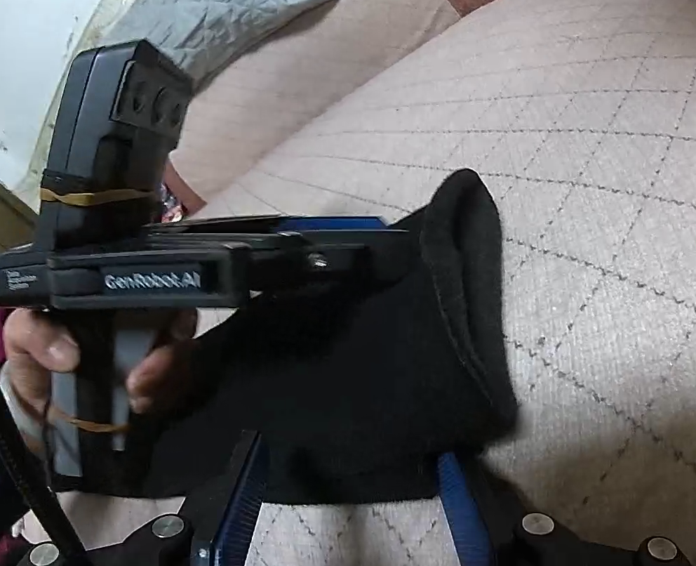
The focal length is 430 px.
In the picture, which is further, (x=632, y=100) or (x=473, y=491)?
(x=632, y=100)

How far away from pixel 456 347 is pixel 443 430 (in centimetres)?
2.4

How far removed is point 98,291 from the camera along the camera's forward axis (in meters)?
0.124

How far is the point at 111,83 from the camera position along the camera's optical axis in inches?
5.06

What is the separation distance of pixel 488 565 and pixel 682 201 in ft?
0.404

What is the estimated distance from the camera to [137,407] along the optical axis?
17.8cm

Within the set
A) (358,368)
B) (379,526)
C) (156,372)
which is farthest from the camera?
(156,372)

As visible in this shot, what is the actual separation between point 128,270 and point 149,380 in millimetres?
72

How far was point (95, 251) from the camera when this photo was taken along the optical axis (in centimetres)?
12.8

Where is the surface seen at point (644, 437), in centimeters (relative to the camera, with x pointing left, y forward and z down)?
(-6.9, 7.7, 3.3)

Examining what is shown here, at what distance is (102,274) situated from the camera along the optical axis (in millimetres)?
123

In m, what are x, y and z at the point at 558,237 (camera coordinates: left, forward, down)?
(-0.074, 0.139, -0.017)

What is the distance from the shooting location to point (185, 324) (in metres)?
0.190

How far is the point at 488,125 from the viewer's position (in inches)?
9.15

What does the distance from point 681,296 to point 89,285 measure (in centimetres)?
17.7

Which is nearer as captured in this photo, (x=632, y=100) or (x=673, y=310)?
(x=673, y=310)

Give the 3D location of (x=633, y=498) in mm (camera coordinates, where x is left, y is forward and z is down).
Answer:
(-64, 71, 45)

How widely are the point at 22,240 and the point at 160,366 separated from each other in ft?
5.394

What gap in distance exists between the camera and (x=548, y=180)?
0.537 ft

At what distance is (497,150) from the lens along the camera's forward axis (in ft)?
0.681

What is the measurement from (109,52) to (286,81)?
572 mm

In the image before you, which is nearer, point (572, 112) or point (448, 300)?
point (448, 300)

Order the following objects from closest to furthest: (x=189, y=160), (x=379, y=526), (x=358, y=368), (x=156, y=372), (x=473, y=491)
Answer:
1. (x=473, y=491)
2. (x=379, y=526)
3. (x=358, y=368)
4. (x=156, y=372)
5. (x=189, y=160)
